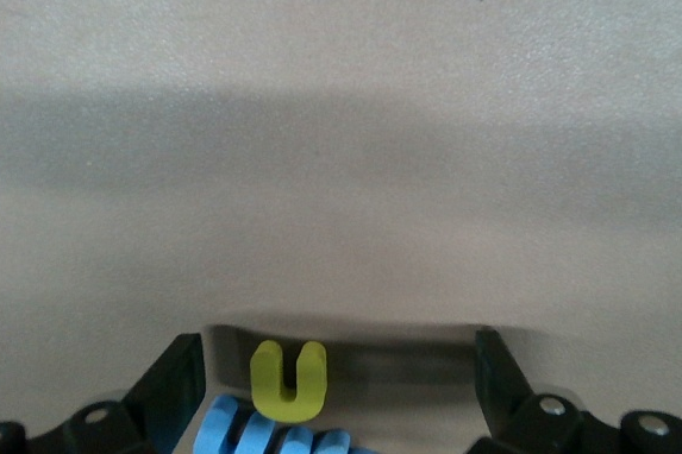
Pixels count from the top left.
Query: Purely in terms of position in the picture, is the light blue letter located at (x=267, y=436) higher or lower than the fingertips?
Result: Lower.
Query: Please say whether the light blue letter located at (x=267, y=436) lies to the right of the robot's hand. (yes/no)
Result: No.
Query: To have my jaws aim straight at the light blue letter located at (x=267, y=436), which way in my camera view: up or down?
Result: down
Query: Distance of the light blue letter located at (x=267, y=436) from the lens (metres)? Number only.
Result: 0.148
